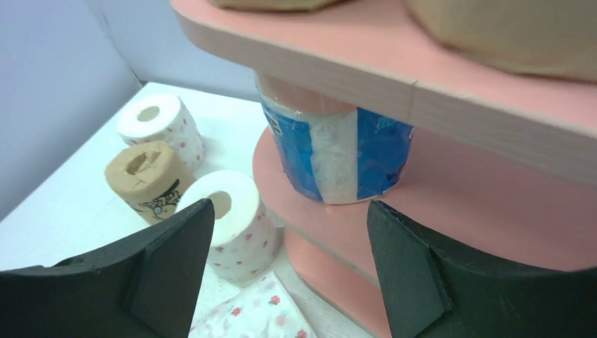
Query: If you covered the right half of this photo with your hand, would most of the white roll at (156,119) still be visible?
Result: yes
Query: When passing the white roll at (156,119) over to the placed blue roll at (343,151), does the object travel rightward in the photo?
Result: yes
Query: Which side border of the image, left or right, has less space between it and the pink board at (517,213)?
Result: right
